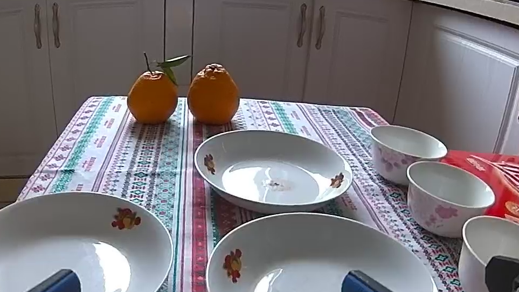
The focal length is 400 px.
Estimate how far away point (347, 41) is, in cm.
122.7
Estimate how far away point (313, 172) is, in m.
0.486
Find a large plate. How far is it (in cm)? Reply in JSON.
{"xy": [118, 248], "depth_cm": 34.6}
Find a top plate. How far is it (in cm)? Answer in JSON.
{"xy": [262, 170], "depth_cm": 49.2}
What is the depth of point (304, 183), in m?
0.465
